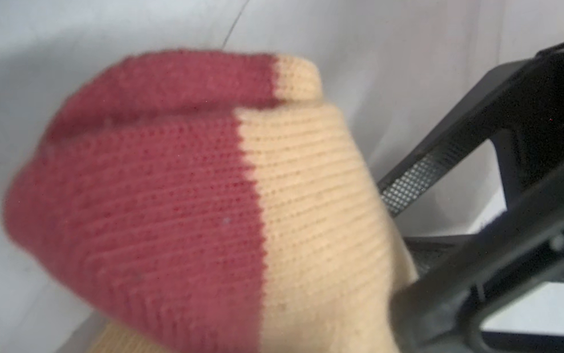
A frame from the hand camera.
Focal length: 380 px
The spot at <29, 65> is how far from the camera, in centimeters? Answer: 8.6 cm
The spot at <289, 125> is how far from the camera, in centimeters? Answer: 6.4 cm
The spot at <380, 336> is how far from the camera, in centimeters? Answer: 7.3 cm
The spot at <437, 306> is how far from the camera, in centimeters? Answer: 7.2 cm
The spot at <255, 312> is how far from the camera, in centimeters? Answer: 6.2 cm
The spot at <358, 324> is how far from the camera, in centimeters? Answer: 6.9 cm
